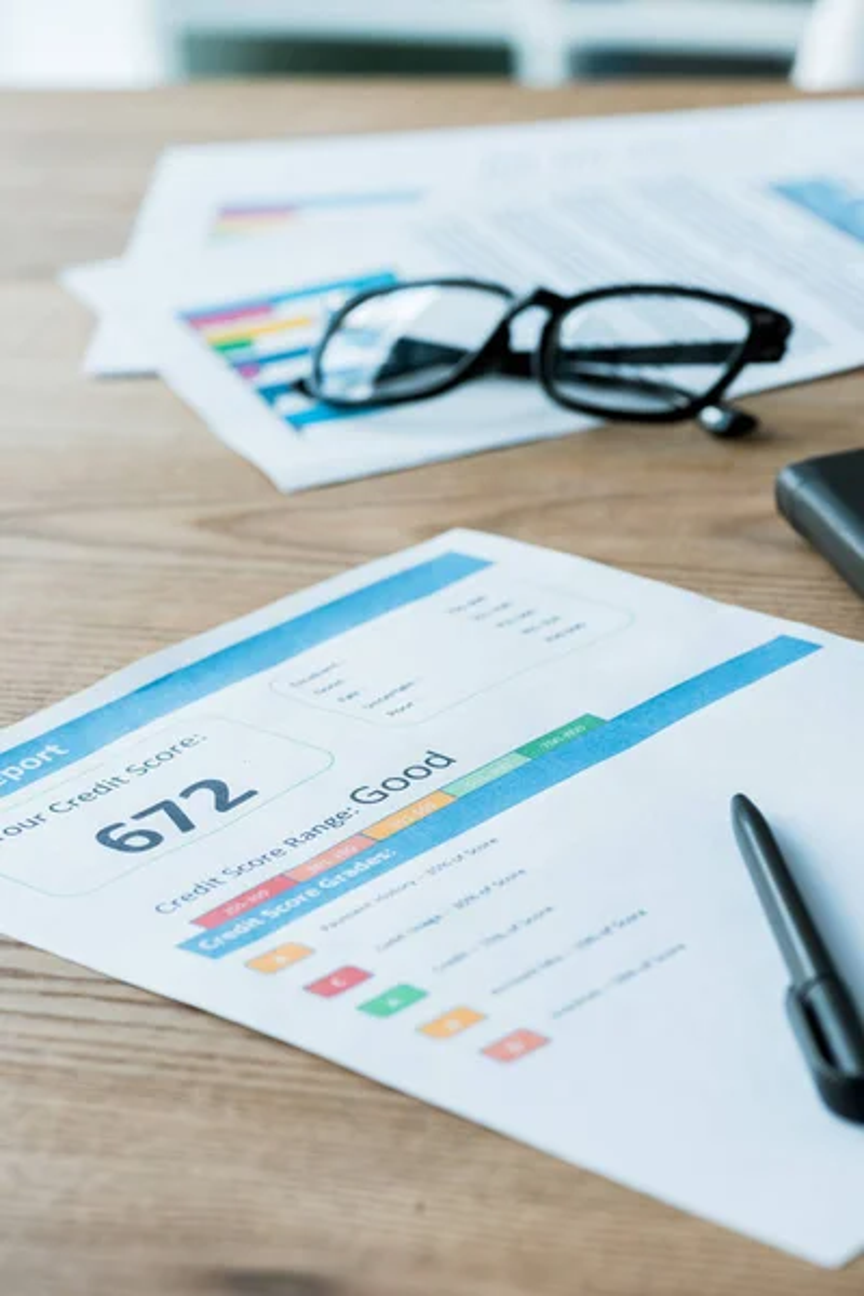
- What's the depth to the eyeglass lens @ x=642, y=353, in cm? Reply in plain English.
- The eyeglass lens @ x=642, y=353 has a depth from the camera of 74.1 cm.
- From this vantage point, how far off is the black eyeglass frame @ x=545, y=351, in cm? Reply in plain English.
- The distance between the lens and the black eyeglass frame @ x=545, y=351 is 73.3 cm.
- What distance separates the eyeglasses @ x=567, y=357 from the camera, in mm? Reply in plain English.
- Looking through the camera, the eyeglasses @ x=567, y=357 is about 743 mm away.
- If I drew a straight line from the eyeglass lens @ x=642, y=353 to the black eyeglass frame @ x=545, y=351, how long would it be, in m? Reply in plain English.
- The distance separating the eyeglass lens @ x=642, y=353 and the black eyeglass frame @ x=545, y=351 is roughly 0.029 m.
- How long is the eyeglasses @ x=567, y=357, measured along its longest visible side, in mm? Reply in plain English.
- The longest measurement of the eyeglasses @ x=567, y=357 is around 131 mm.
